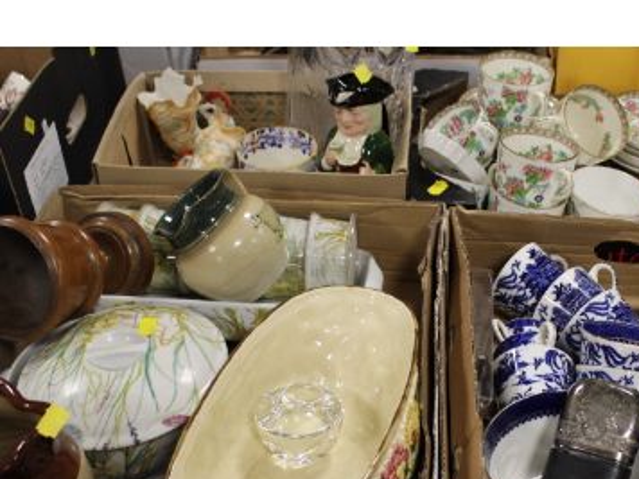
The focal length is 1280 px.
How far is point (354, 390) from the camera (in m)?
1.374
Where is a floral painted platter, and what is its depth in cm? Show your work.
Pixel: (239, 313)
Endpoints: (96, 309), (383, 280)
Size in the image = sqrt((383 - 96)^2 + (309 - 280)^2) = 288 px
Actual size ≈ 32.0 cm
Distance from the camera = focal length * actual size / size in the image = 1280 * 32.0 / 288 = 142.2 cm
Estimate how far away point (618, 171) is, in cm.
162.7
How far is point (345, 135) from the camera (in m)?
1.605
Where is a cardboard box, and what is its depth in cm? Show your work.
Pixel: (252, 112)
Endpoints: (105, 133), (406, 155)
Size in the image = sqrt((406 - 105)^2 + (155 - 133)^2) = 302 px
Actual size ≈ 39.4 cm
Distance from the camera = focal length * actual size / size in the image = 1280 * 39.4 / 302 = 167.0 cm
